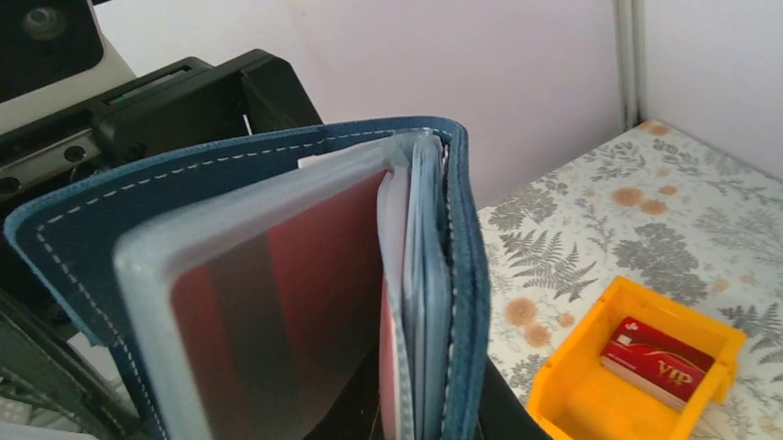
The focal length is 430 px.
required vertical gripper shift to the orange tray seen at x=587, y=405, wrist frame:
11.8 in down.
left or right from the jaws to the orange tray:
Right.
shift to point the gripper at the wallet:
2.8 in to the left and 1.2 in up.
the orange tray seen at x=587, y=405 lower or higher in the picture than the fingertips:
Lower.
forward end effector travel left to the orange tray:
9.3 in.
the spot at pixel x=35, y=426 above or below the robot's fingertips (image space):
Below.
